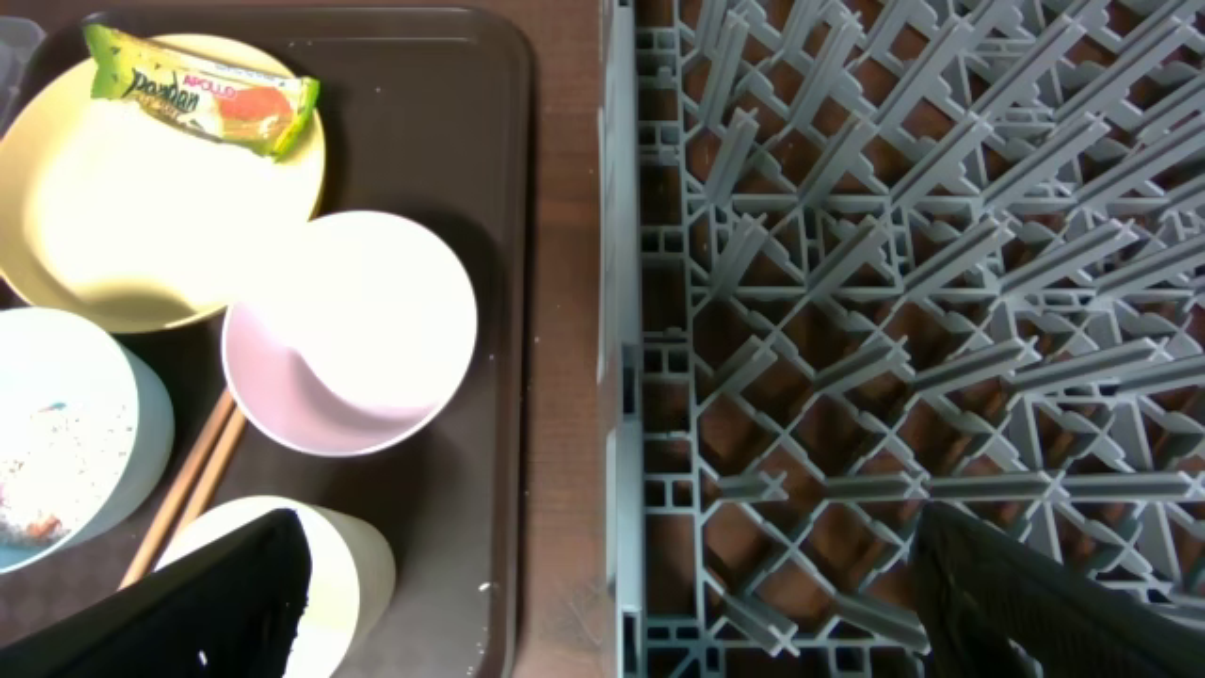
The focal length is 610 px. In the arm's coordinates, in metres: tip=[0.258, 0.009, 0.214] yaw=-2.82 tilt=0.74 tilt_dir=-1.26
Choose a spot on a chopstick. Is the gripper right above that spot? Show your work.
Chopstick: at (215, 424)
Where the gripper would land: (594, 542)
Gap right in the image ~ -0.197 m
Gap up in the image ~ 0.055 m
Image right, in the arm's axes = (cos(yaw), sin(yaw)) = (cos(-2.82), sin(-2.82)) = (-0.949, -0.316)
Image up, in the arm's axes = (-sin(yaw), cos(yaw)) = (0.316, -0.949)
Move = gap right * image right + gap up * image up = -0.197 * (-0.949, -0.316) + 0.055 * (0.316, -0.949) = (0.204, 0.010) m
New position = tip + move = (0.258, 0.009) + (0.204, 0.010) = (0.462, 0.019) m
Length of the move = sqrt(0.204**2 + 0.010**2) = 0.204 m
Lined up (within 0.02 m)? 0.204 >= 0.02, so no
